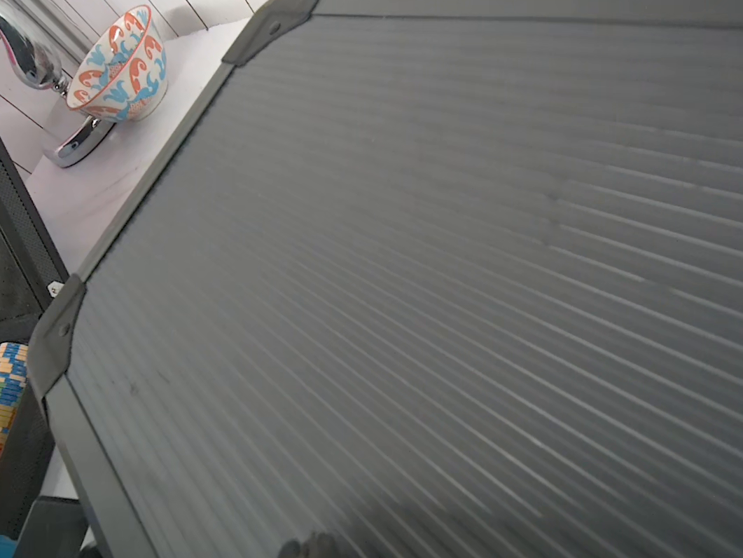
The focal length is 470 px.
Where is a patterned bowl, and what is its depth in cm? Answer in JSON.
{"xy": [117, 87], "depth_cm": 48.5}
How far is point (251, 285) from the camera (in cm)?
14.7
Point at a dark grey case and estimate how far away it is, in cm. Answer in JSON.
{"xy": [532, 294], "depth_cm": 10.1}
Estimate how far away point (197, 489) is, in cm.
12.6
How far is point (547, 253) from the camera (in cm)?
10.3
